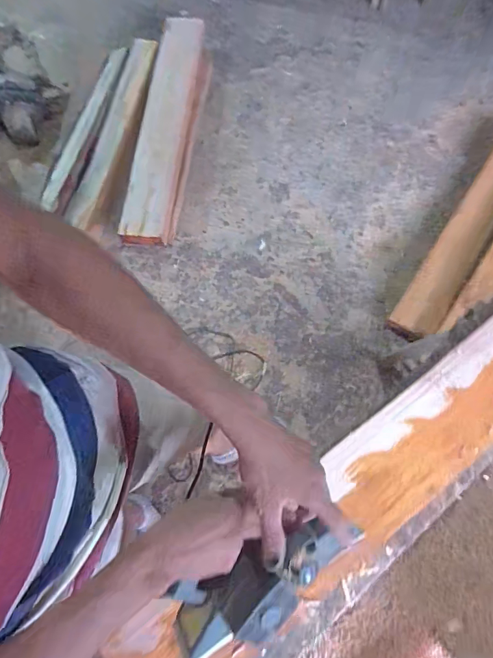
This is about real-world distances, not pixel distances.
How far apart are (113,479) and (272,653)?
376 mm

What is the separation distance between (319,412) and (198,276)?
2.254ft

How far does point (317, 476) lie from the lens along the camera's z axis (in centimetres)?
41.3

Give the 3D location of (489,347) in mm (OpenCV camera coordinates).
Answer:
(432, 35, 672)

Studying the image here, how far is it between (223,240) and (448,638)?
1.511 metres

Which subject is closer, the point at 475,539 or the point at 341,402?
the point at 475,539

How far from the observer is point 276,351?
148.2 cm

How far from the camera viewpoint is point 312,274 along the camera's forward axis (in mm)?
1563

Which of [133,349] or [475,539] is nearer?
[133,349]

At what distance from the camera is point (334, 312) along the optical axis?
1497 mm

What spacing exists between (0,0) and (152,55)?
82.9 centimetres

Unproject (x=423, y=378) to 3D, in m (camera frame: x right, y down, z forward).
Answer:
(0.311, 0.089, 0.668)

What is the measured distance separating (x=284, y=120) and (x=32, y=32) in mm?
1154

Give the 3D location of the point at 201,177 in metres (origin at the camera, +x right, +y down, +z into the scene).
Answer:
(-0.165, -0.592, 1.776)

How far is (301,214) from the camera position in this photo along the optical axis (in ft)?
5.527

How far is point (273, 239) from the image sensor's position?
1.644m

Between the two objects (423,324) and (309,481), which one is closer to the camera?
(309,481)

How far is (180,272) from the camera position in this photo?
162.6cm

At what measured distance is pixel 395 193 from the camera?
1.696 metres

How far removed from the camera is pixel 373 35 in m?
1.990

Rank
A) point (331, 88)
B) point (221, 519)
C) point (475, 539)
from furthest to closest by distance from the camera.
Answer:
point (331, 88)
point (475, 539)
point (221, 519)

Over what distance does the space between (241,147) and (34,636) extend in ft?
5.928

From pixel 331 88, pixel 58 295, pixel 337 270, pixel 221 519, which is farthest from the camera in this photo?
pixel 331 88
